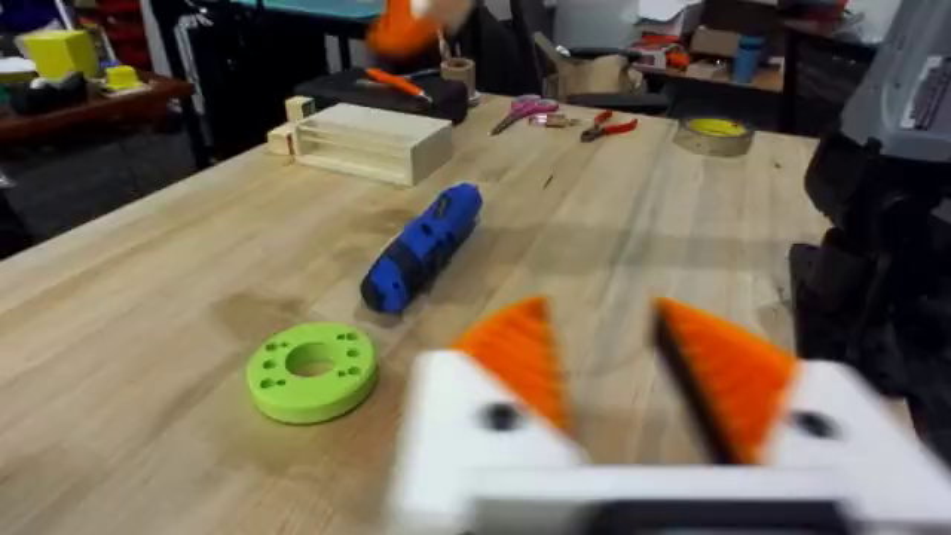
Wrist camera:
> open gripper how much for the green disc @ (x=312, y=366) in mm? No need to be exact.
about 84 mm
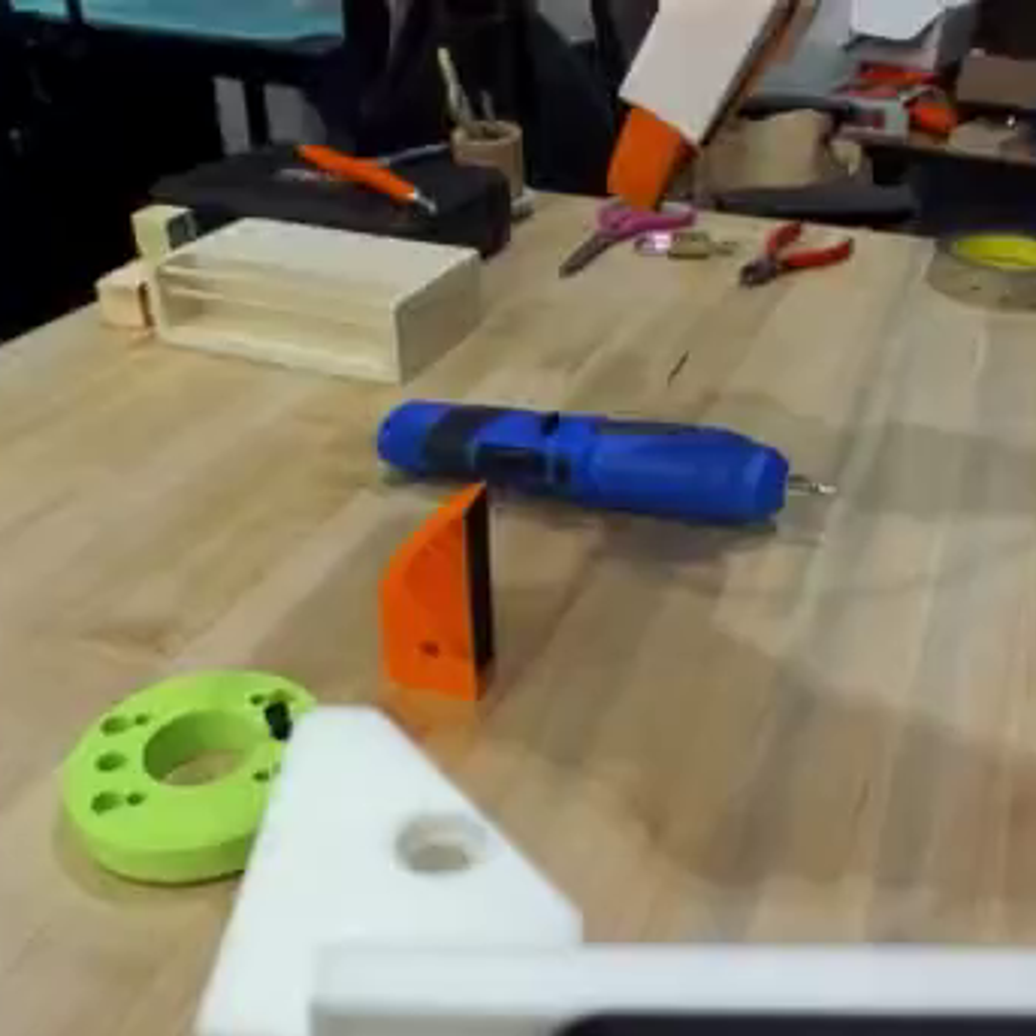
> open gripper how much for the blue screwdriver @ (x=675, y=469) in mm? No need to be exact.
about 42 mm
